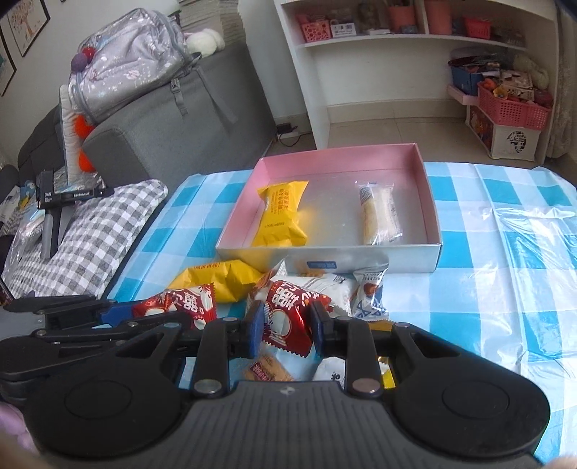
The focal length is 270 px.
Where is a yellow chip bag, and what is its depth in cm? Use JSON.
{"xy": [233, 279], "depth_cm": 27.5}
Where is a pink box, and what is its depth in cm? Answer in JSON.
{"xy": [329, 209], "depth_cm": 36.5}
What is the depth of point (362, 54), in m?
0.927
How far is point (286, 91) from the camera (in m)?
1.099
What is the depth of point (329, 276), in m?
0.291
